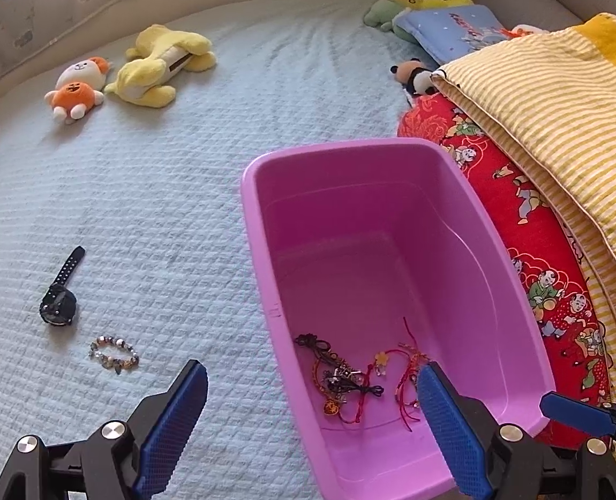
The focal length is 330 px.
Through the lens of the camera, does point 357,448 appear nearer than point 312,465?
No

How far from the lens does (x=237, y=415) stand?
38.4 centimetres

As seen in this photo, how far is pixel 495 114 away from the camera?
1.113ft

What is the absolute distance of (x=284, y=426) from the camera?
38.0 centimetres

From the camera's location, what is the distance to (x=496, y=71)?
350mm

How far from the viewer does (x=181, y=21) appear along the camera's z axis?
2.726 ft

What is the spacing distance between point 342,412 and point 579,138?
45.5 centimetres

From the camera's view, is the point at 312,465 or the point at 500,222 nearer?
the point at 312,465

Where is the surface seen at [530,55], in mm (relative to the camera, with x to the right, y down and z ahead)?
(324, -299, 342)

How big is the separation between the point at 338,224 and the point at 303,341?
176mm

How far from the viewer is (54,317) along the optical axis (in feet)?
1.267

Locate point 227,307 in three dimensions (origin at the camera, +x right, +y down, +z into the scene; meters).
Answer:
(-0.113, 0.079, 0.447)

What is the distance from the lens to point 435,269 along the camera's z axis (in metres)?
0.433

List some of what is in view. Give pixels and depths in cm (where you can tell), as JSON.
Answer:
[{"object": "red printed quilt", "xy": [527, 220], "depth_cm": 33.2}, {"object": "yellow soft toy", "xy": [163, 65], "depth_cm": 56.3}, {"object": "yellow striped blanket", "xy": [596, 135]}, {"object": "black watch", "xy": [60, 295], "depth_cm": 39.5}, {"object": "bead bracelet", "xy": [114, 351]}, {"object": "pink tub", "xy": [521, 317], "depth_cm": 28.7}]

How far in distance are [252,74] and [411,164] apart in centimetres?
50.3

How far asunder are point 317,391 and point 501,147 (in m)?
0.406

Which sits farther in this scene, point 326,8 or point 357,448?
point 326,8

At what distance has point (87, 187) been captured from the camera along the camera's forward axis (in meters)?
0.518
